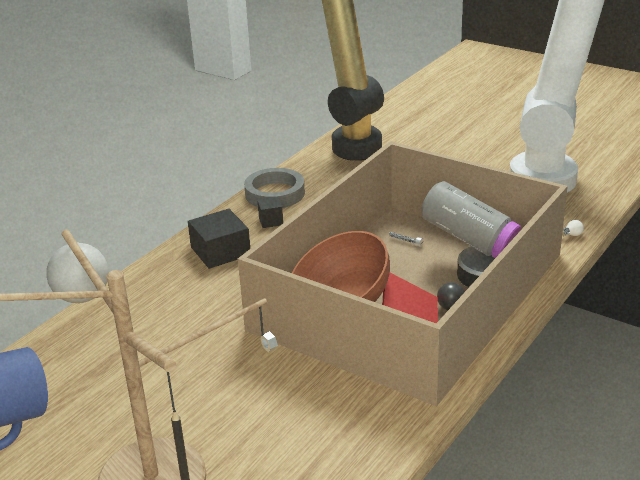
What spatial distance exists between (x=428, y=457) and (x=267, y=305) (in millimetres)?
305

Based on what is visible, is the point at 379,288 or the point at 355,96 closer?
the point at 379,288

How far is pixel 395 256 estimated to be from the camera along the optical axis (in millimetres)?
1486

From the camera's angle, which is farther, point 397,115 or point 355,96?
point 397,115

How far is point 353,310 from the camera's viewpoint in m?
1.203

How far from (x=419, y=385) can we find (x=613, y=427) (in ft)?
3.373

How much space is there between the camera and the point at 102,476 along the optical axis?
1102 millimetres

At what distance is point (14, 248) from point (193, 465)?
6.030 ft

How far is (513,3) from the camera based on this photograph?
215.3 centimetres

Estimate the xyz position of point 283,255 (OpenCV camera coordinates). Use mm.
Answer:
(-51, 22, 1363)

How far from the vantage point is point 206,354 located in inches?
51.38

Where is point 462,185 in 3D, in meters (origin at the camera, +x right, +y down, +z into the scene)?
(0.222, -0.085, 1.509)

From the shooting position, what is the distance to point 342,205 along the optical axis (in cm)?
146.8

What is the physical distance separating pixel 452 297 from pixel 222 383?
338mm

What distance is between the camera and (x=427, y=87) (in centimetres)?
203.6

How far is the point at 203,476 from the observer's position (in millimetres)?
1098

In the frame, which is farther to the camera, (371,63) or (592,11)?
(371,63)
